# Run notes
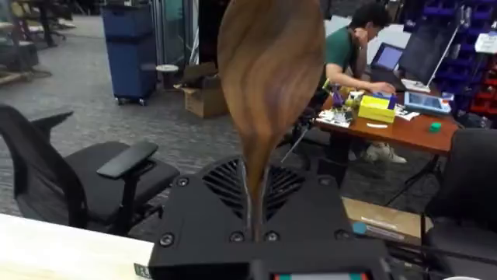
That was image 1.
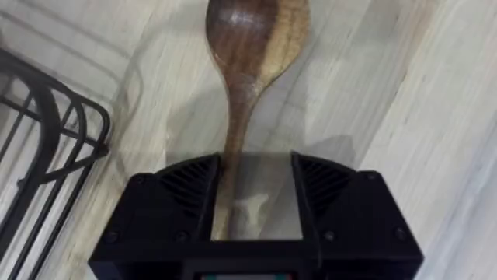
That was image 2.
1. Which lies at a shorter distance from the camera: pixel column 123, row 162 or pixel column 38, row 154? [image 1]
pixel column 38, row 154
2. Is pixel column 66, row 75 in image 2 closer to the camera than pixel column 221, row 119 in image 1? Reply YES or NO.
YES
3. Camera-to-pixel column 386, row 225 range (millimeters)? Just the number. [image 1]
1688
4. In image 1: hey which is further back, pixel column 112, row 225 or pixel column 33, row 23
pixel column 33, row 23
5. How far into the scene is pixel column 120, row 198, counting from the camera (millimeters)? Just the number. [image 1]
1145
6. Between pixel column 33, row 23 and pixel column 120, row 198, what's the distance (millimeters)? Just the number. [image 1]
5252
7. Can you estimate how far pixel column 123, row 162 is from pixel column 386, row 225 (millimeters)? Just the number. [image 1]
1492
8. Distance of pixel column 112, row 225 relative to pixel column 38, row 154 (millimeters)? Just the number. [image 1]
382
